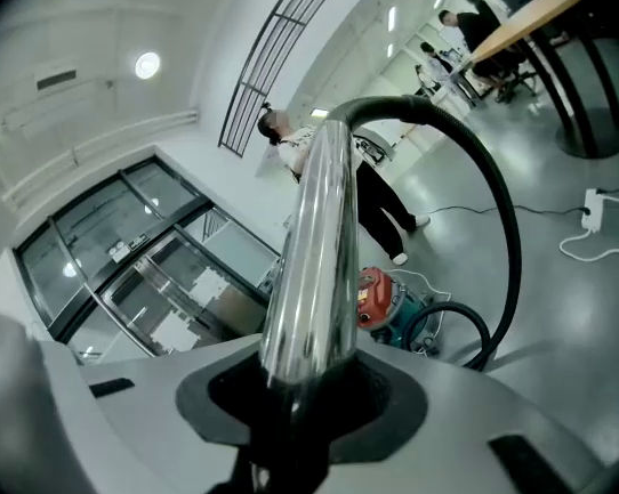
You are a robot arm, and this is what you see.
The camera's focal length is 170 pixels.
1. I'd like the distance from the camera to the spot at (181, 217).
Roughly 2.68 m from the viewpoint.
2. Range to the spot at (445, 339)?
I'd say 0.67 m.
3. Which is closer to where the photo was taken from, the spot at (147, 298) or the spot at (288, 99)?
The spot at (147, 298) is closer.
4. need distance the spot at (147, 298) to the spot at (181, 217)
1.52 m
